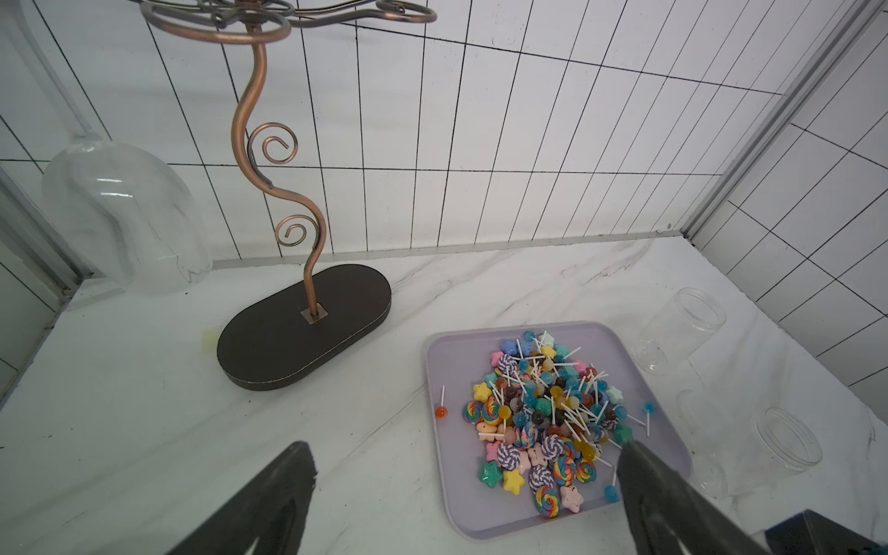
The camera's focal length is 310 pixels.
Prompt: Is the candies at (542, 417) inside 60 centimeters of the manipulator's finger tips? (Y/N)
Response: Y

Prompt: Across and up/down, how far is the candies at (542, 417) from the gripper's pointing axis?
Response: 9.3 centimeters right, 20.1 centimeters down

